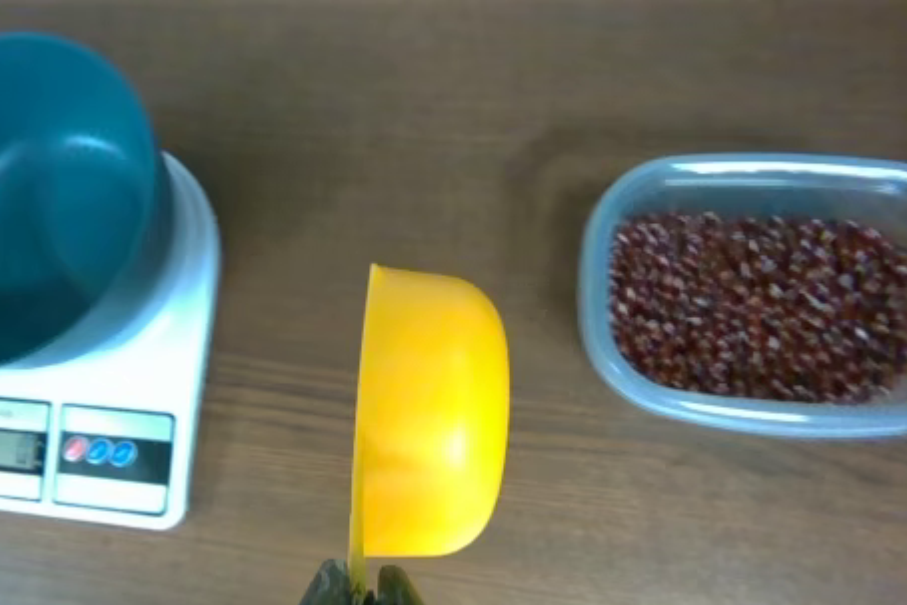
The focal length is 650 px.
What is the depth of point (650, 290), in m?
0.308
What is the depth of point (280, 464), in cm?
36.1
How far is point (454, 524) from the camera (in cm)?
10.7
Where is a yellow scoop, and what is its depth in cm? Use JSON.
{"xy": [432, 406], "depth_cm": 10.2}
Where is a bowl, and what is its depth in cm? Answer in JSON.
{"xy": [890, 196], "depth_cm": 28.4}
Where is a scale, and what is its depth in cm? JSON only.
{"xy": [64, 438], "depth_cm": 35.9}
